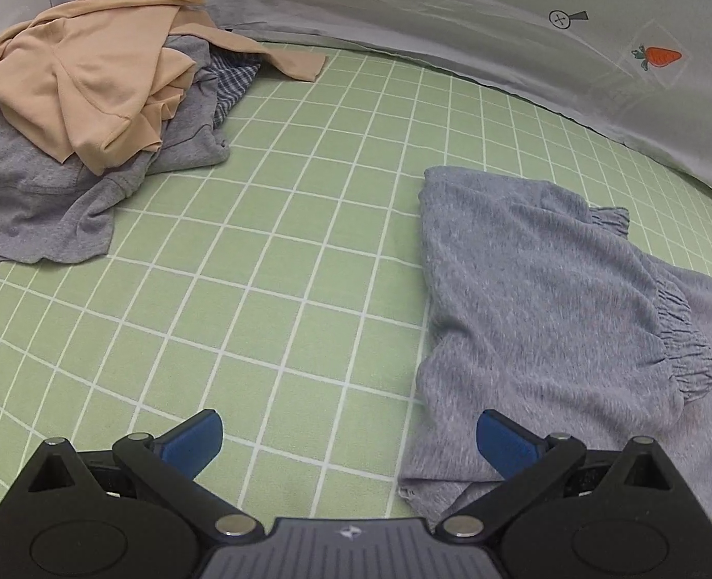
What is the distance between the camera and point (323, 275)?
25.3cm

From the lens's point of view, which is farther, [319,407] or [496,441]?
[319,407]

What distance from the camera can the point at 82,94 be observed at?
23.6 cm

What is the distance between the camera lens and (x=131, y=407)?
193 millimetres

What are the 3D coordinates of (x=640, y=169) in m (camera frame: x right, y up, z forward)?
(0.378, 0.171, 0.396)

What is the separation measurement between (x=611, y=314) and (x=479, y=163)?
184mm

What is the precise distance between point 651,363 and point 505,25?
42.0cm

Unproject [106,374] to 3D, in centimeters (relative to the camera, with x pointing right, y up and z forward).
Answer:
(-15.7, -5.0, 20.2)

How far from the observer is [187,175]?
299mm

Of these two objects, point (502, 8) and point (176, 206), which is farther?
point (502, 8)

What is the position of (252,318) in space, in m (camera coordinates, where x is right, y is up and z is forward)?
(-0.064, -0.017, 0.232)

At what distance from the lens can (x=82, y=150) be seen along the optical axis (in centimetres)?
23.5

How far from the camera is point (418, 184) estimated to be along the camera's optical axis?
310mm

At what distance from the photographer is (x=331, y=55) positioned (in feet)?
1.470

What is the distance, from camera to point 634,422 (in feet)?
0.574

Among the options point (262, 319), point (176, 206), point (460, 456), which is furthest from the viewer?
point (176, 206)

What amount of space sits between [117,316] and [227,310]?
80 mm

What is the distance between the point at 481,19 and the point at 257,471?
525 mm

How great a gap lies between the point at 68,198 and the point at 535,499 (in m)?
0.364

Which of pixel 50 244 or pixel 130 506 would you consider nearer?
pixel 130 506

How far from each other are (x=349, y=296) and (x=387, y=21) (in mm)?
407

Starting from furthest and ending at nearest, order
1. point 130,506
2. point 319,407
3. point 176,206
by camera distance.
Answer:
point 176,206 → point 319,407 → point 130,506

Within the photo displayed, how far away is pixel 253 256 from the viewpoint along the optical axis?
0.257 metres
